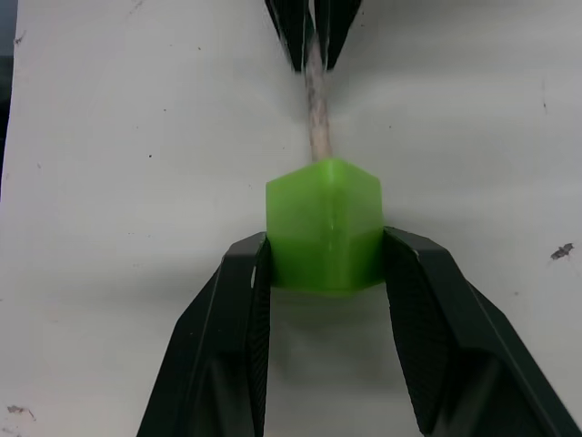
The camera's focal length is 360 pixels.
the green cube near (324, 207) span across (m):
0.030
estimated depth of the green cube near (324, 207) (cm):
7.8
